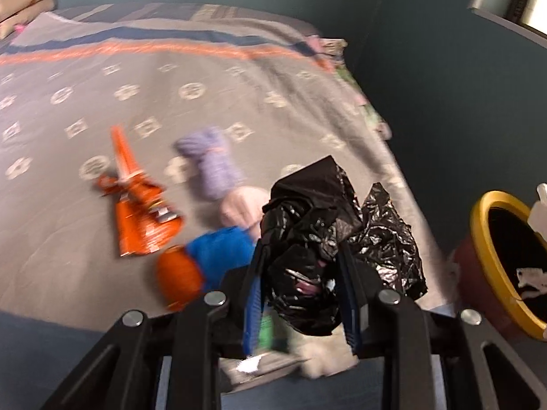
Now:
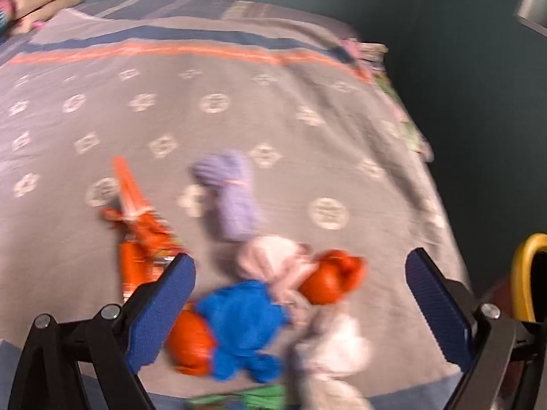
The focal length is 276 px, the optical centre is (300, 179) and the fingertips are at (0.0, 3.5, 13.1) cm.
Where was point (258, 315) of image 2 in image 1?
[241, 252]
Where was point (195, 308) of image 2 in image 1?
[186, 251]
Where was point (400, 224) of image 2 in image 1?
[362, 184]
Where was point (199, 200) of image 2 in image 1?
[182, 169]
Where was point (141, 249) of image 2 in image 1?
[134, 205]
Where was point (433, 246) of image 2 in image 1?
[394, 202]
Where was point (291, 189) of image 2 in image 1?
[263, 157]
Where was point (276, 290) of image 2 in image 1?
[256, 233]
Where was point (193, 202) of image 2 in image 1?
[177, 171]
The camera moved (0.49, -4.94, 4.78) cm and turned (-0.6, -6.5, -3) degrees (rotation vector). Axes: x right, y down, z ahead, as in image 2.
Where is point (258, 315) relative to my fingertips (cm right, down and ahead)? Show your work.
Match in image 1: (241, 252)
Lens distortion: too large to triangulate
Depth ≈ 20.7 cm
Right of the camera ≈ -3.5 cm
Down from the camera ≈ 11.3 cm
From the fingertips = (right, down, depth) - fingertips = (-3.5, 11.3, 20.7) - (0.0, 3.5, 13.1) = (-3.5, 7.8, 7.6) cm
Between the fingers? no
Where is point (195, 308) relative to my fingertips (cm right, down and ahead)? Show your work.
Match in image 1: (186, 251)
Lens distortion: too large to triangulate
Depth ≈ 20.0 cm
Right of the camera ≈ -8.7 cm
Down from the camera ≈ 10.8 cm
From the fingertips = (right, down, depth) - fingertips = (-8.7, 10.8, 20.0) - (0.0, 3.5, 13.1) = (-8.7, 7.3, 6.9) cm
Between the fingers? no
